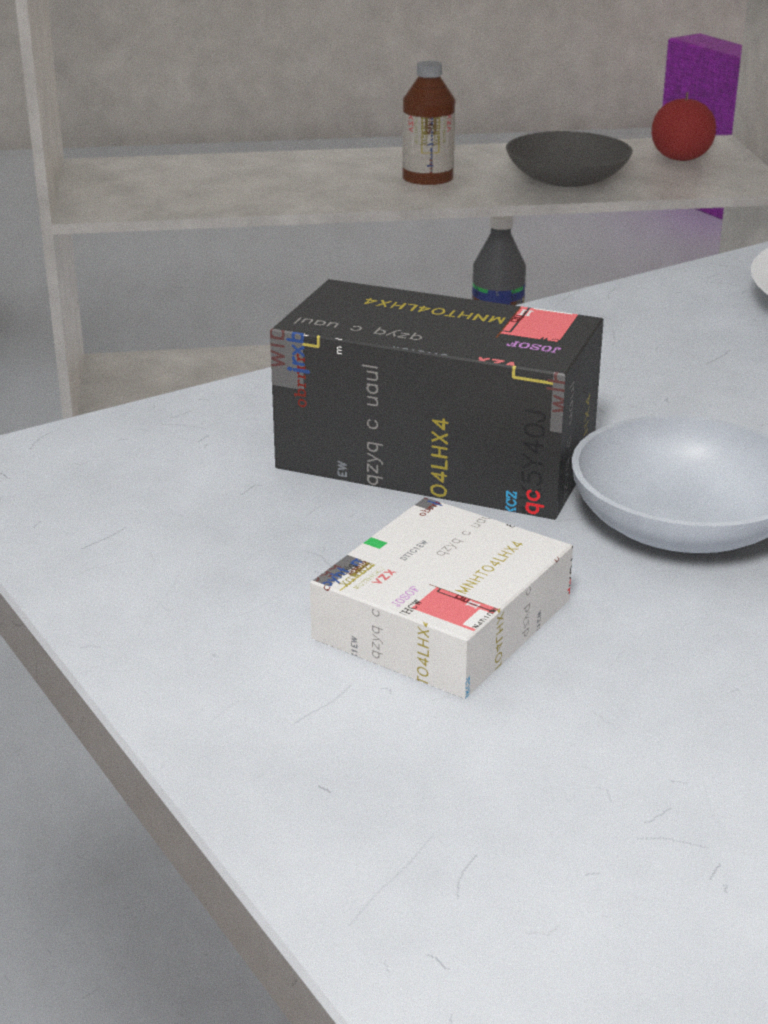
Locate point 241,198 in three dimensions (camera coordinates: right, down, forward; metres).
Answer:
(-0.170, -0.375, 1.844)

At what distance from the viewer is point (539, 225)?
11.255 feet

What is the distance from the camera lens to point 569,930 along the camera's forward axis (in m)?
0.475

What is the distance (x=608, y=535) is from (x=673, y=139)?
4.483 ft

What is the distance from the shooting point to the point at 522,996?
0.452m

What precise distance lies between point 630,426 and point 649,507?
0.143ft

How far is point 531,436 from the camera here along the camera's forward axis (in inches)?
26.69

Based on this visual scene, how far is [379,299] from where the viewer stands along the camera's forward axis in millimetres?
732

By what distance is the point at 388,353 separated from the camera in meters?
0.685

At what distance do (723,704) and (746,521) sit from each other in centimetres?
9.5

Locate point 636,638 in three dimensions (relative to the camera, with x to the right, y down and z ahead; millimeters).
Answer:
(100, 50, 613)

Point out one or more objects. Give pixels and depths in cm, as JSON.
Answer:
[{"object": "box", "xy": [435, 395], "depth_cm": 68.6}]

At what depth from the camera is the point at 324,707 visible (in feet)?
1.880

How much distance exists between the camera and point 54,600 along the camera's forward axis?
0.637m

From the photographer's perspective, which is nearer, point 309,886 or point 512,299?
point 309,886

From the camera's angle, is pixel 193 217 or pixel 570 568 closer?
pixel 570 568

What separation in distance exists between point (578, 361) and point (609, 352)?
0.604 ft

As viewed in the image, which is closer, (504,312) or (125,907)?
(504,312)
